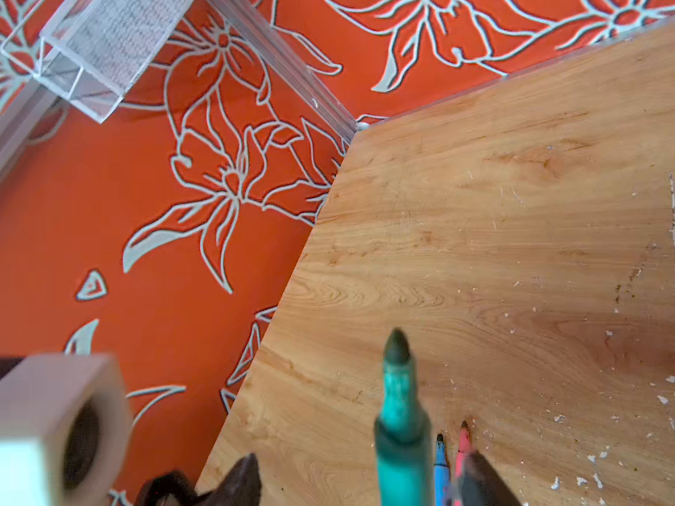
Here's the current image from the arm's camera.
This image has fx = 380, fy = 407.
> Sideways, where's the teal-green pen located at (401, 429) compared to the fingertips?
About 1.1 cm right, I think.
